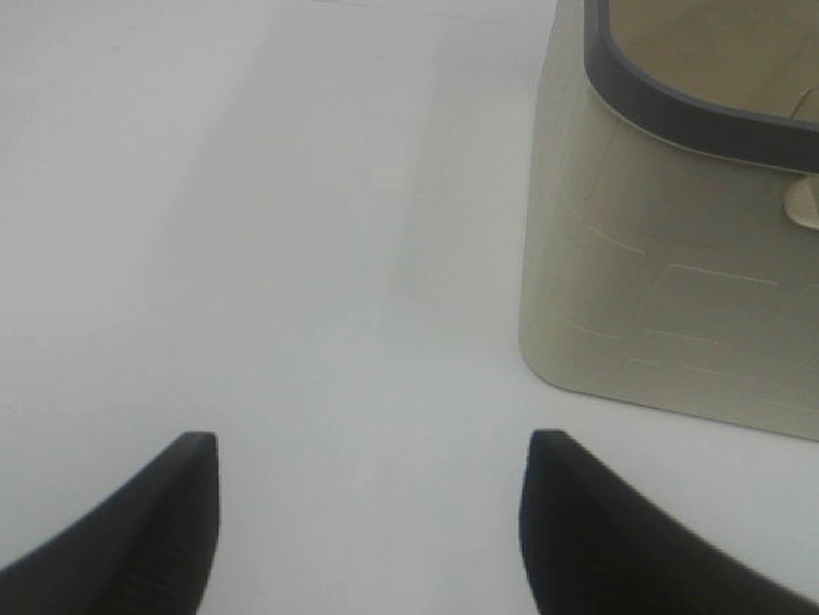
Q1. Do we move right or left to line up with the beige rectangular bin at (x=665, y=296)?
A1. Right, no doubt.

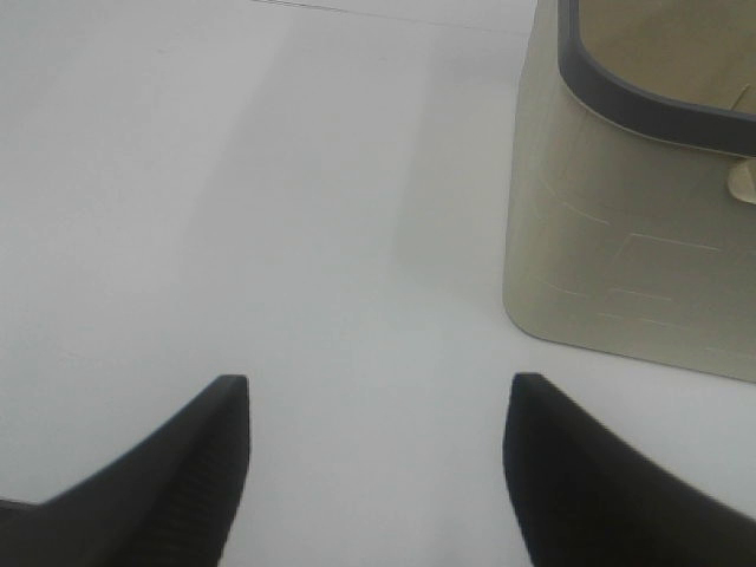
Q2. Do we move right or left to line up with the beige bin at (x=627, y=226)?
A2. Right, no doubt.

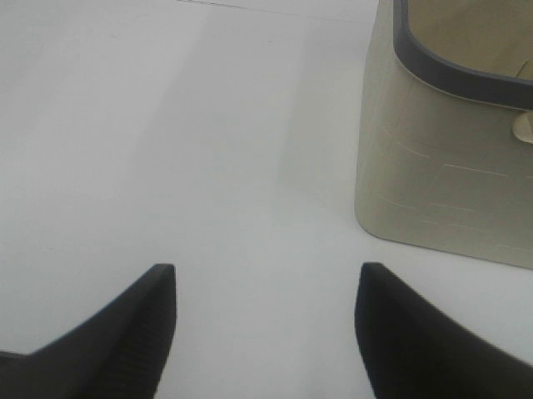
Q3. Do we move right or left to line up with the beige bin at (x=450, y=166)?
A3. Right, no doubt.

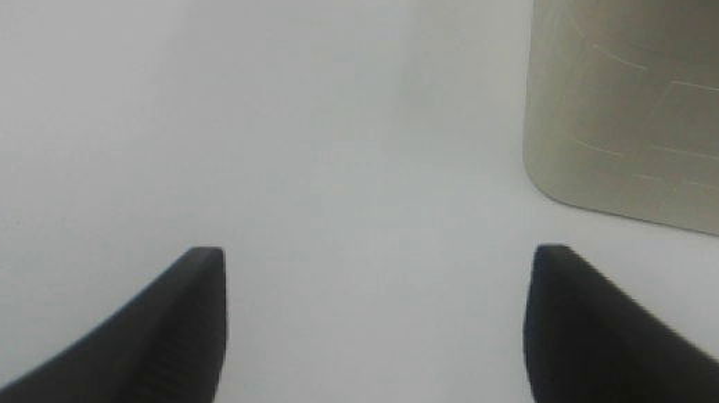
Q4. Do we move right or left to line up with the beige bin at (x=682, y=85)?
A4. Right, no doubt.

